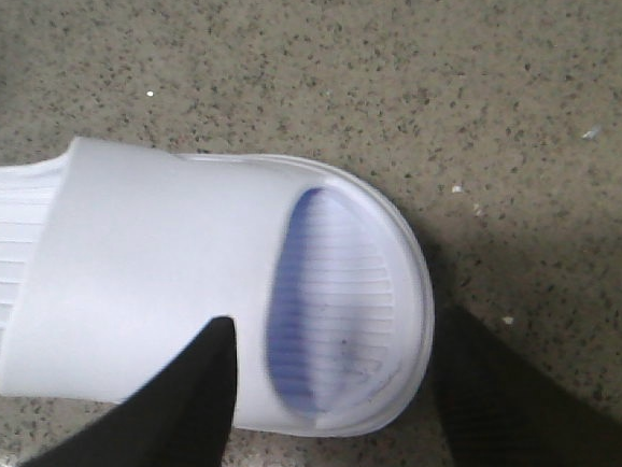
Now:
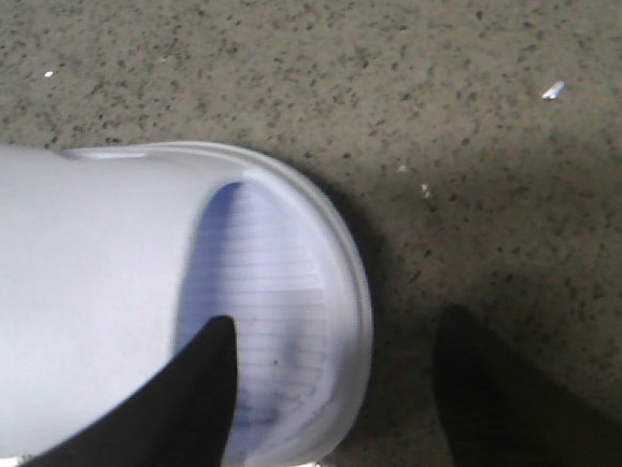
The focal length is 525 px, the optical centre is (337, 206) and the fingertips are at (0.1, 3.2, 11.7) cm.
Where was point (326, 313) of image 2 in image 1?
[393, 301]
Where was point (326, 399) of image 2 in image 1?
[390, 374]
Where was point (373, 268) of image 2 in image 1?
[432, 270]
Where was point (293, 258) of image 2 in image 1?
[365, 254]
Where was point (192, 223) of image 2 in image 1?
[285, 217]
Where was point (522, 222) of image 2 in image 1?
[563, 240]
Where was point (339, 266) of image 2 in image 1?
[407, 262]
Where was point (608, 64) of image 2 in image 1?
out of view
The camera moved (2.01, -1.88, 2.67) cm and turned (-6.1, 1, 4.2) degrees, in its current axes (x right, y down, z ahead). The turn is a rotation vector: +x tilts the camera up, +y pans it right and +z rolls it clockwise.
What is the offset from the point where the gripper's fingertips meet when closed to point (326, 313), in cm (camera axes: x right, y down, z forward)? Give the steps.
In image 1: (393, 301)
Lens distortion: small
With the camera's turn undone = (393, 301) rotated by (6.1, -1, -4.2) degrees = (388, 240)
Shift in y = 240 - 313 = -73 px
Pixels from centre = 240 - 206 = 34 px
Depth = (focal length × move down - pixels from centre × move ahead) / shift = (525 × (-1.88) - 34 × 2.67) / (-73) = (-987 - 90.78) / (-73) = -1077.78 / (-73) = 14.8 cm
Right of the camera = (x - centre x) × depth / focal length = (326 - 337) × 14.8 / 525 = -0.3 cm
Down from the camera = (y - centre y) × depth / focal length = (313 - 206) × 14.8 / 525 = 3.0 cm
Offset = (right, down, depth) - fingertips = (-0.3, 3.0, 14.8) - (0.1, 3.2, 11.7) = (-0.4, -0.2, 3.1) cm
Would closing now pinch that exact spot? no
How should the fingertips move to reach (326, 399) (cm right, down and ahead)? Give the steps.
In image 1: (390, 374)
Lens distortion: small
With the camera's turn undone = (390, 374) rotated by (6.1, -1, -4.2) degrees = (389, 310)
Shift in y = 310 - 399 = -89 px
Pixels from centre = 310 - 206 = 104 px
Depth = (focal length × move down - pixels from centre × move ahead) / shift = (525 × (-1.88) - 104 × 2.67) / (-89) = (-987 - 277.68) / (-89) = -1264.68 / (-89) = 14.2 cm
Right of the camera = (x - centre x) × depth / focal length = (326 - 337) × 14.2 / 525 = -0.3 cm
Down from the camera = (y - centre y) × depth / focal length = (399 - 206) × 14.2 / 525 = 5.2 cm
Offset = (right, down, depth) - fingertips = (-0.3, 5.2, 14.2) - (0.1, 3.2, 11.7) = (-0.4, 2.0, 2.5) cm
Would closing now pinch that exact spot? no
